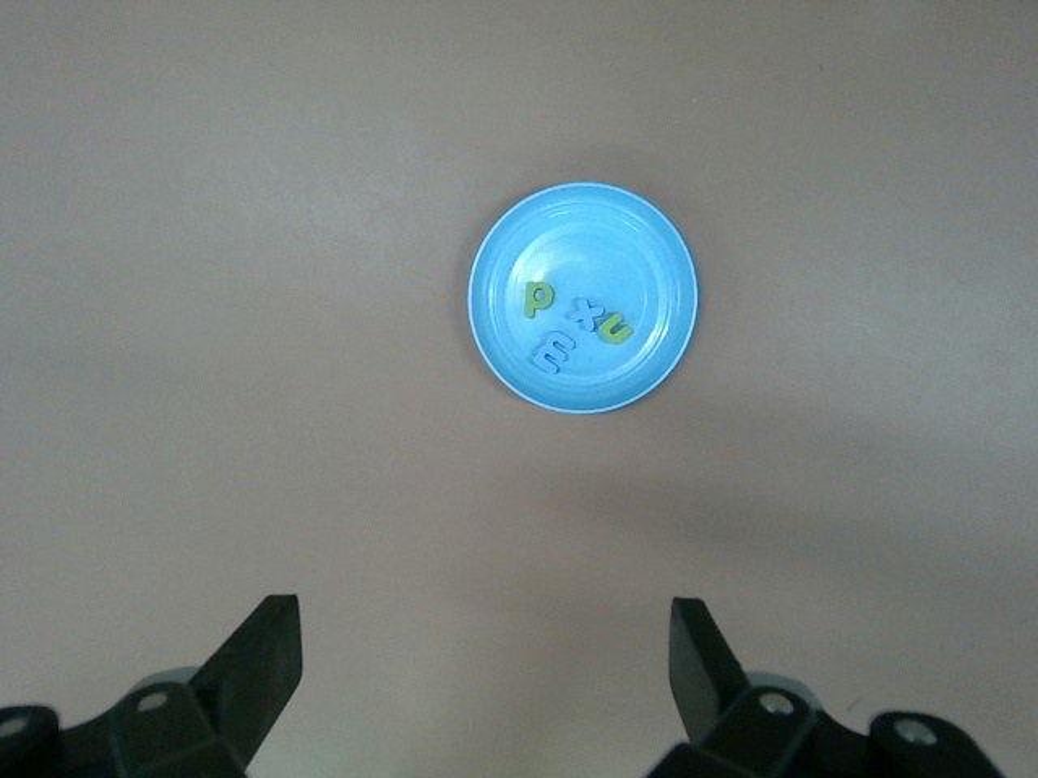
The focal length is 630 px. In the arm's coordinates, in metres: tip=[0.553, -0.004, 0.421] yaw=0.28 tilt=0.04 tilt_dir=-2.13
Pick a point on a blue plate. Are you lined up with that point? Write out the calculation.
Blue plate: at (649, 243)
Going straight down, the gripper lands at: (527, 409)
Offset right in the image: about 0.110 m
Offset up in the image: about 0.147 m
Image right, in the arm's axes = (cos(yaw), sin(yaw)) = (cos(0.28), sin(0.28)) = (0.961, 0.276)
Image up, in the arm's axes = (-sin(yaw), cos(yaw)) = (-0.276, 0.961)
Move = offset right * image right + offset up * image up = 0.110 * (0.961, 0.276) + 0.147 * (-0.276, 0.961) = (0.065, 0.172) m
Goal = tip + move = (0.553, -0.004) + (0.065, 0.172) = (0.618, 0.168) m
Distance to move = sqrt(0.065^2 + 0.172^2) = 0.184 m
Lined up (within 0.02 m)? 0.184 >= 0.02, so no
